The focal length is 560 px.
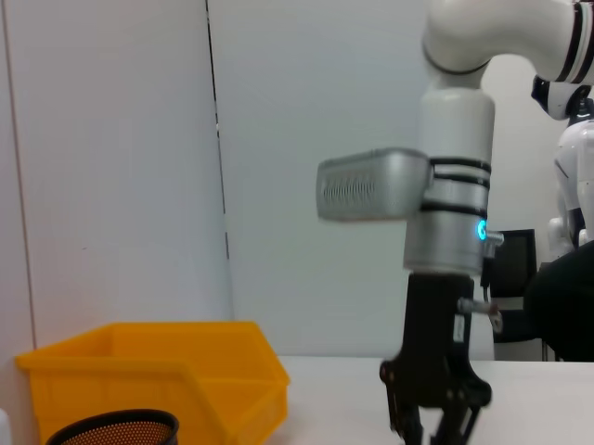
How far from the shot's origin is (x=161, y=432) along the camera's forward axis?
1.290 feet

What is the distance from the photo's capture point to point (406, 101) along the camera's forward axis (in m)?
0.812

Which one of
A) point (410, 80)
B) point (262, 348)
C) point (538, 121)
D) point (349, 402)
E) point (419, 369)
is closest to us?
point (419, 369)

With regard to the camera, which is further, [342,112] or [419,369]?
[342,112]

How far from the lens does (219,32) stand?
0.891 meters

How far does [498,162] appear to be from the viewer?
8.798 feet

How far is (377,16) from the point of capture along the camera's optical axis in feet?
2.672

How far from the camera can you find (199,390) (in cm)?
45.2

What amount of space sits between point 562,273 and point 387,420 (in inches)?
25.18

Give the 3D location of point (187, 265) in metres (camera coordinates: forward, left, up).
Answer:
(0.810, 0.147, -0.058)

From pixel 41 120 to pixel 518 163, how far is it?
2471mm

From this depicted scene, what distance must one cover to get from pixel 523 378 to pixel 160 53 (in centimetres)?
63.4

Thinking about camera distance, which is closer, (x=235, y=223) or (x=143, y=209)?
(x=143, y=209)

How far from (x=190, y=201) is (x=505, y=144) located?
2.194m

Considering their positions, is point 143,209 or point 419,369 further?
point 143,209

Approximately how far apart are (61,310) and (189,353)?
138 millimetres

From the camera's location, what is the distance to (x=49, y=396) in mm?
519

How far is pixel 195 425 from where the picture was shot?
45.8 cm

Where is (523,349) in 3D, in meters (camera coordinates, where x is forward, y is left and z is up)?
(2.397, -0.980, -0.522)

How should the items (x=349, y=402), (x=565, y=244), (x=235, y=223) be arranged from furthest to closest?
(x=565, y=244), (x=235, y=223), (x=349, y=402)

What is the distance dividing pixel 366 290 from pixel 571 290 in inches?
17.90

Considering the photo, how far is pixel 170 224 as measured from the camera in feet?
2.531

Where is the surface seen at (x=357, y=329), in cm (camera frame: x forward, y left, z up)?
(86.4, -10.3, -16.0)
